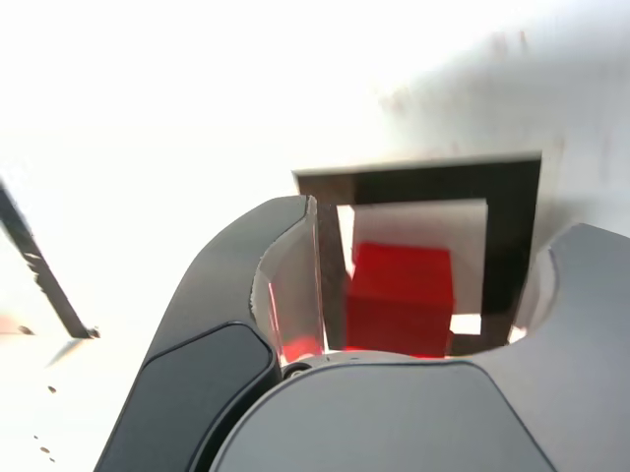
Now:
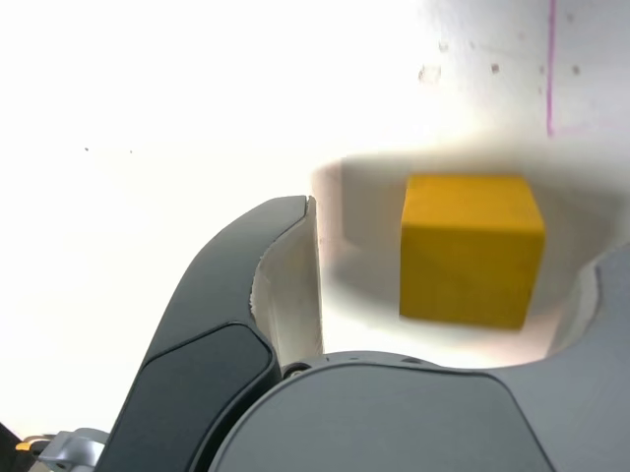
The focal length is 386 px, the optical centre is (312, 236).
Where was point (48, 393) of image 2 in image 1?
out of view
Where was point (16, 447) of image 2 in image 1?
out of view
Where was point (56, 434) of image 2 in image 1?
out of view
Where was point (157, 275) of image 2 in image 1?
out of view
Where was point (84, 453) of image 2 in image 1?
out of view
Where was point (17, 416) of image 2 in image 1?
out of view
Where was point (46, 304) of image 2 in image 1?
out of view
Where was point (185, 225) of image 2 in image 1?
out of view
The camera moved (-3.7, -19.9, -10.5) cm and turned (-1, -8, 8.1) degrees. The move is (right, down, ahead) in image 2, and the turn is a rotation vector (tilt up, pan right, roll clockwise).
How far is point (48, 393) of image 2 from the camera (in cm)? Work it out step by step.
Match in image 1: out of view, so can't triangulate
Depth ≈ 37.0 cm
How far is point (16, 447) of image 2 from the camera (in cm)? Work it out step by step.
Match in image 1: out of view, so can't triangulate
Depth ≈ 44.8 cm
